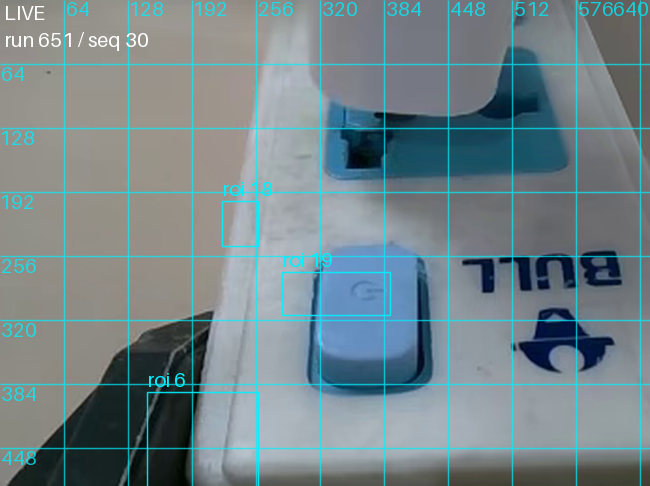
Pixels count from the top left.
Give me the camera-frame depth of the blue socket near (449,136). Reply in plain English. Roughly 10.2 centimetres from the viewpoint.
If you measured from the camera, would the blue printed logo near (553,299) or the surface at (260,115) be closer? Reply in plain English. The blue printed logo near (553,299), I think.
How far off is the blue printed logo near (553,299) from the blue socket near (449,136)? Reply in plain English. Estimated: 3.2 centimetres.
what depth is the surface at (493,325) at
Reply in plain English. 7.7 centimetres or so.
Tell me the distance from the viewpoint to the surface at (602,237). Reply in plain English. It's about 8.5 centimetres away.
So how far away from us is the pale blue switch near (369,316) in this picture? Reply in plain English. About 7.6 centimetres from the camera.
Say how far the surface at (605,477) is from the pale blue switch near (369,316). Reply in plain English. Just about 2.8 centimetres.
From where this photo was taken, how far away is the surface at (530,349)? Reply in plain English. 7.4 centimetres from the camera.
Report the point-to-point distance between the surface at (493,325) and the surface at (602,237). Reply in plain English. The distance is about 1.9 centimetres.
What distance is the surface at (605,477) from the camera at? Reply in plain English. Around 6.5 centimetres.
